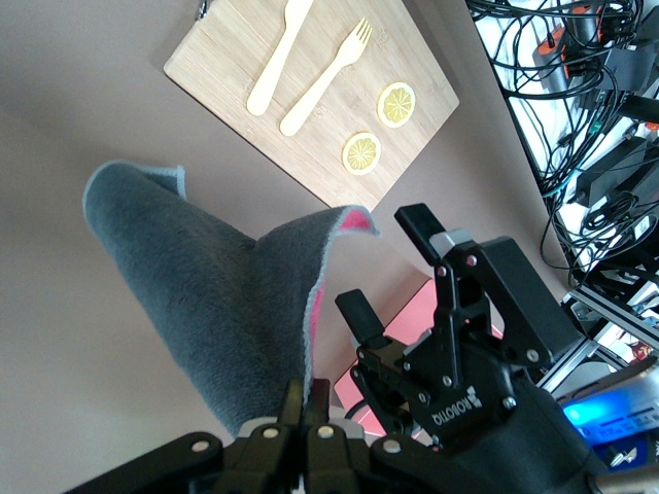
Input: Tell me the distance from the viewpoint to the spot at pixel (448, 286).
Options: 20.8 in | 10.0 in
Output: 10.0 in
Input: If I'm looking through this camera, how far away is the spot at pixel (458, 433)?
Options: 13.9 in | 9.9 in | 19.4 in
Output: 9.9 in
Input: I want to know how far the spot at pixel (460, 469) is from the camera.
Options: 1.7 in | 3.9 in | 2.6 in | 6.0 in
Output: 3.9 in
Input: nearer the camera? the spot at pixel (246, 430) or the spot at pixel (84, 30)
Options: the spot at pixel (84, 30) | the spot at pixel (246, 430)
Output: the spot at pixel (246, 430)
Input: I'd like the distance from the camera to the spot at pixel (557, 444).
Options: 17.3 in | 4.3 in | 2.1 in | 8.6 in
Output: 8.6 in
Input: Estimate the distance from the camera to the spot at pixel (133, 269).
Options: 6.5 in | 10.2 in
Output: 10.2 in
Input: Between the spot at pixel (557, 444) and the spot at pixel (246, 430), what's the distance?
Options: 7.3 in | 4.9 in
Output: 7.3 in
